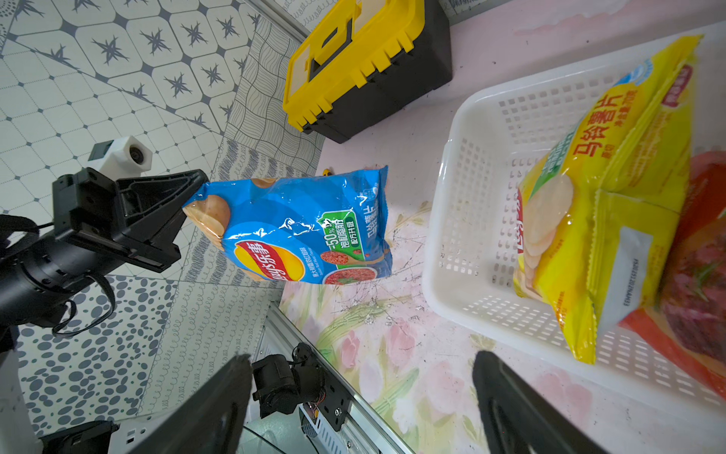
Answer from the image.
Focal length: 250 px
Do you know how far the fingertips are from the toolbox at (371, 59) (centimetres)? Return JSON.

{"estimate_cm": 44.8}

Do you know how far the fingertips are from the white basket at (515, 118) (centimetres)? Return JSON.

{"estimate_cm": 35.3}

Do you know how far the fingertips are from the yellow bag at (603, 193) (centimetres)? Return JSON.

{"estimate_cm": 16.9}

